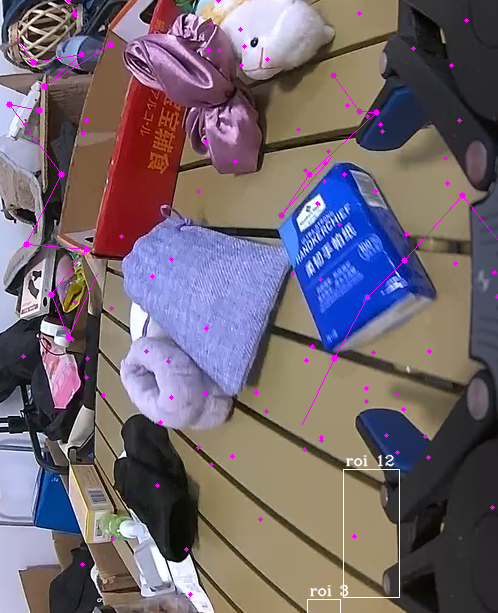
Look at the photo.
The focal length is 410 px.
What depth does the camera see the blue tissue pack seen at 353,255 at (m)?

0.171

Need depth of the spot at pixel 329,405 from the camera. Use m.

0.212

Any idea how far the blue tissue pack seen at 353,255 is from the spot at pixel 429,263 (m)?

0.036

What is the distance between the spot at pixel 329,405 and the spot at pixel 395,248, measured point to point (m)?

0.095

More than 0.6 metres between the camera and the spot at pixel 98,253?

nope

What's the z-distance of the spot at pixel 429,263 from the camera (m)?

0.168

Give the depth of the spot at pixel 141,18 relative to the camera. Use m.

0.432

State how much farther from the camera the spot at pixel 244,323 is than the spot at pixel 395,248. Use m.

0.083

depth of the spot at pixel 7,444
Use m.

0.971

